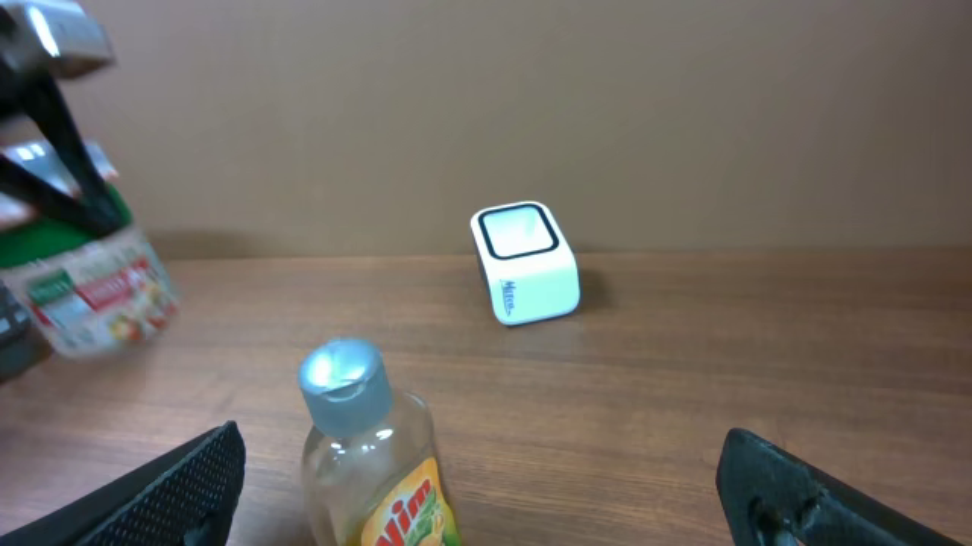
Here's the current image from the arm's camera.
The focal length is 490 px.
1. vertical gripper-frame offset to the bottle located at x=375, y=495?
8.3 cm down
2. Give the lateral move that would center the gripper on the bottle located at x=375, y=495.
4.0 cm left
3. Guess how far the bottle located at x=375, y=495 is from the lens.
About 18.6 cm
